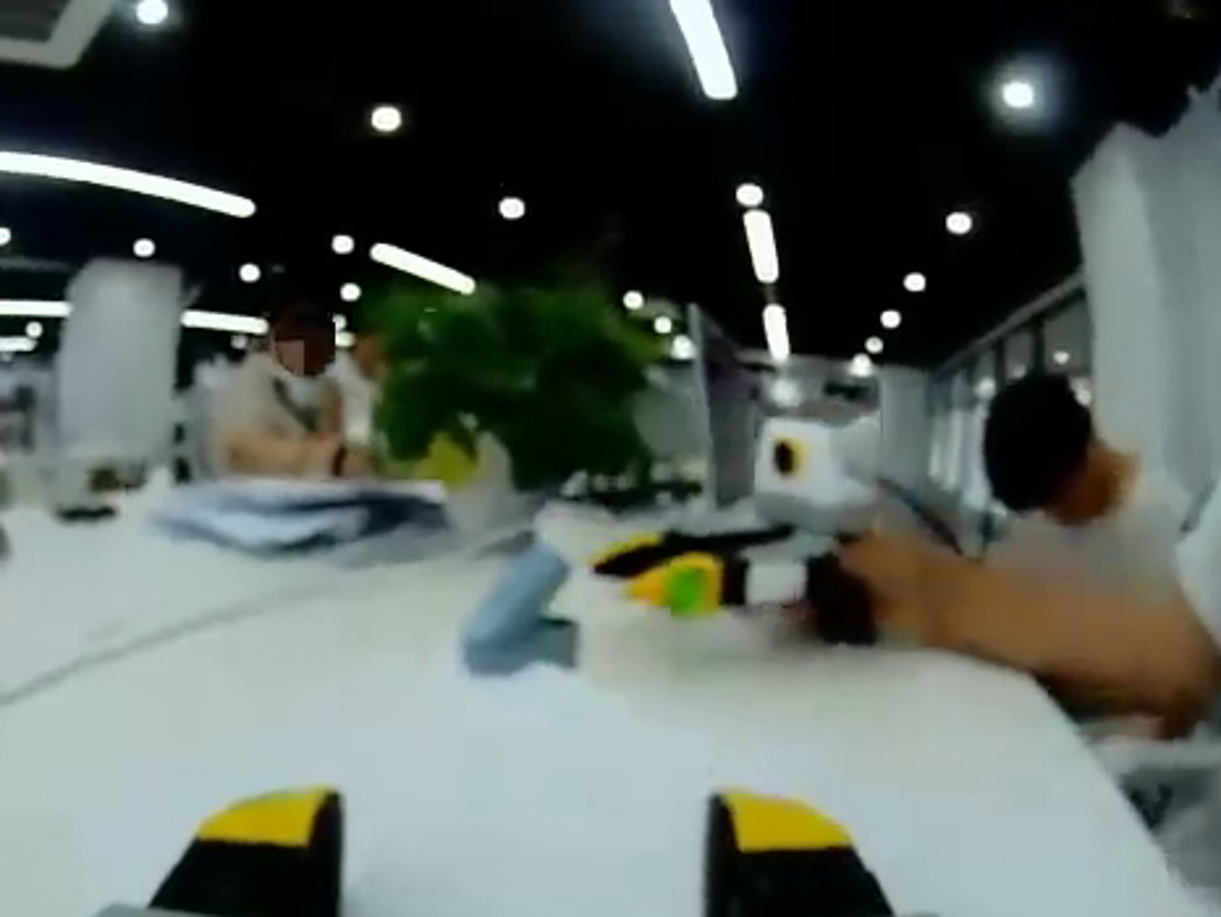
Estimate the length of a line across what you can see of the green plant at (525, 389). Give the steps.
True size ≈ 25.7 cm
Edge pixels: (383, 389), (643, 389)
Size in pixels = 643 - 383 = 260 px
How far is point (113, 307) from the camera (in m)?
3.486
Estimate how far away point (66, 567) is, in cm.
35.8
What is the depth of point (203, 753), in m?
0.168
